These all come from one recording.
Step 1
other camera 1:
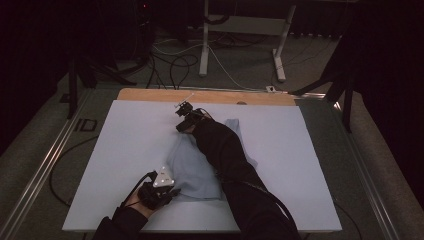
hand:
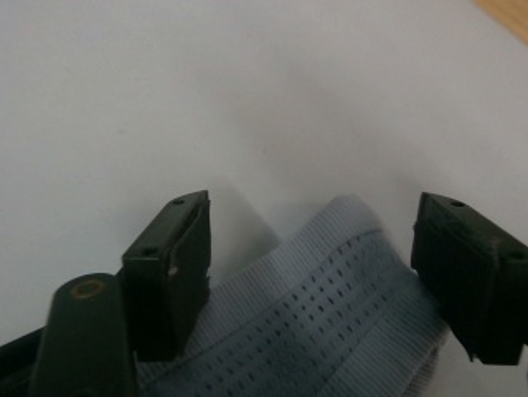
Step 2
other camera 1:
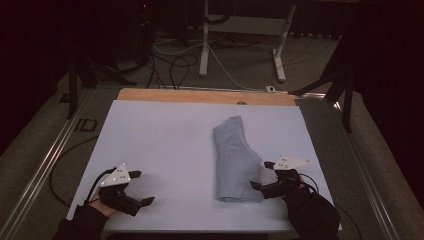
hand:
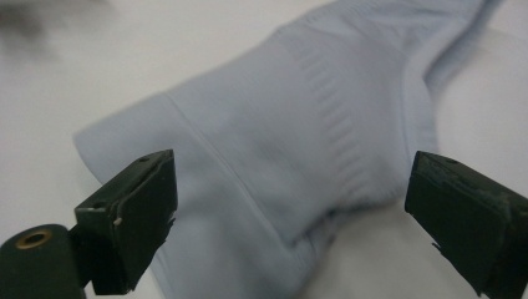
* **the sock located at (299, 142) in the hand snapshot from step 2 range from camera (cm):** 17.3
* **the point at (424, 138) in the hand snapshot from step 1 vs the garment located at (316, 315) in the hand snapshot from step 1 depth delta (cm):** 4.0
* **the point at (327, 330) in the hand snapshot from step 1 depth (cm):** 8.8
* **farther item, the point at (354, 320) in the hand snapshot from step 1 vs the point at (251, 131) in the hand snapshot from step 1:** point at (251, 131) in the hand snapshot from step 1
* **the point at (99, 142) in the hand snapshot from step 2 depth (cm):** 17.8
